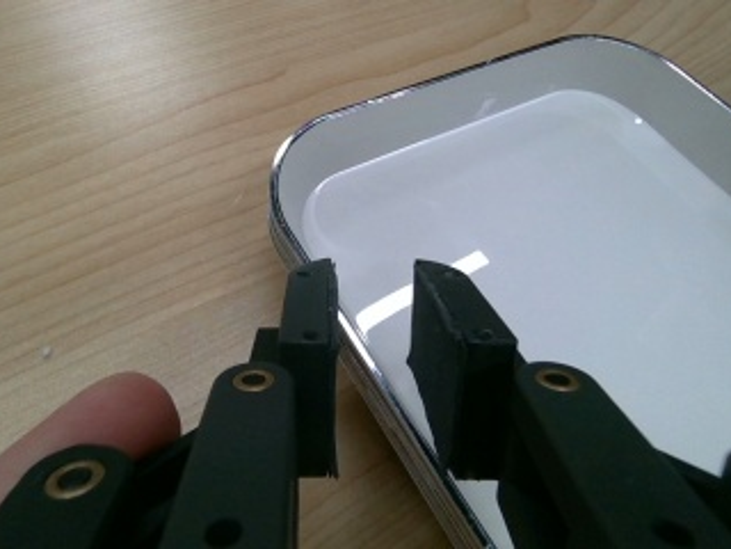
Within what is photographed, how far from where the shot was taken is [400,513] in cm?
11.8

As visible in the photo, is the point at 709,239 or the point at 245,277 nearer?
the point at 245,277

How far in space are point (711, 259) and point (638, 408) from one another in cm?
7.1

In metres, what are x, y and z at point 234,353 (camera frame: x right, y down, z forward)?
(-0.035, 0.021, 0.131)

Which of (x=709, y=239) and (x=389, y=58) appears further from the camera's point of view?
(x=389, y=58)

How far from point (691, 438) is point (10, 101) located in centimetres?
22.9

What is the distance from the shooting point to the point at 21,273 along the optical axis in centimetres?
13.2

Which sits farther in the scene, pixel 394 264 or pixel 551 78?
pixel 551 78

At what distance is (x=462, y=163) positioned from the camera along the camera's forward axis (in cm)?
16.9

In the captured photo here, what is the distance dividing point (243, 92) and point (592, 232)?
132 millimetres

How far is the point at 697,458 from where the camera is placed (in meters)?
0.122

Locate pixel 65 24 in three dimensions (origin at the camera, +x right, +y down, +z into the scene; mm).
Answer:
(-119, -99, 187)

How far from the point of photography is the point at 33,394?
0.382 feet

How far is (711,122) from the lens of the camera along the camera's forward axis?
0.571 feet

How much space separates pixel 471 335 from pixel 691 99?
6.07 inches

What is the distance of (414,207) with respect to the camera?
156 mm

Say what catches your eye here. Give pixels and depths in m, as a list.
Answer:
- tray (588,229): 0.165 m

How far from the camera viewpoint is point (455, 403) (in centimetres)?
7.5
